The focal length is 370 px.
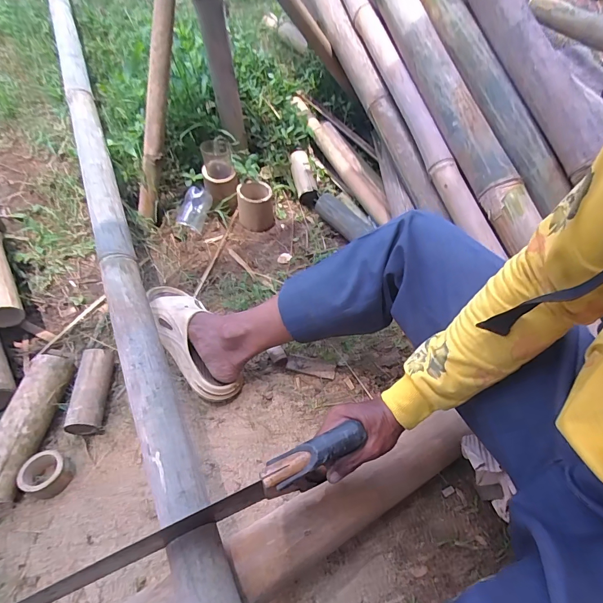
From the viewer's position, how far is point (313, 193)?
98.3cm

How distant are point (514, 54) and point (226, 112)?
25.48 inches

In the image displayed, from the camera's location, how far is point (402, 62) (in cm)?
80.3

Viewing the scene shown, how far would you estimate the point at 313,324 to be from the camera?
598 millimetres

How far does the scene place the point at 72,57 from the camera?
1.055 metres

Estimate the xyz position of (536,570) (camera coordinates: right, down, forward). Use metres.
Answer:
(0.174, 0.198, 0.238)

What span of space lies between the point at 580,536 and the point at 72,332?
885mm

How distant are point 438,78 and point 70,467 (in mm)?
977

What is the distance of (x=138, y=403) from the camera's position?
0.493 meters

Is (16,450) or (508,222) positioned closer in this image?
(16,450)

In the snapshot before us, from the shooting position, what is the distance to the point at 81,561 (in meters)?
0.538

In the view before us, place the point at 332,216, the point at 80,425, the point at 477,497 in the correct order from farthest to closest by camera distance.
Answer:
1. the point at 332,216
2. the point at 80,425
3. the point at 477,497

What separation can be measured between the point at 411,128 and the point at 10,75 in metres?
1.131

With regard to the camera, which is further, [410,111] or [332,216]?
[332,216]

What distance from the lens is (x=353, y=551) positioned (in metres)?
0.529

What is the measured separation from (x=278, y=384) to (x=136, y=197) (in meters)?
0.614

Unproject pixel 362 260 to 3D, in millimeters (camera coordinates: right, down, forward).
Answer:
(93, -58, 543)

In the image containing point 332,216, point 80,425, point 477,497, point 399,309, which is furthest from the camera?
point 332,216

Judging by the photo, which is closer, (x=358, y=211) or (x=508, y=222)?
(x=508, y=222)

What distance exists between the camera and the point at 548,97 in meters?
0.648

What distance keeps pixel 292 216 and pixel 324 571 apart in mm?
793

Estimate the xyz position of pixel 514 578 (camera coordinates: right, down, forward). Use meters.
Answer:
(0.151, 0.196, 0.229)

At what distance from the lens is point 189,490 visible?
42.5 centimetres
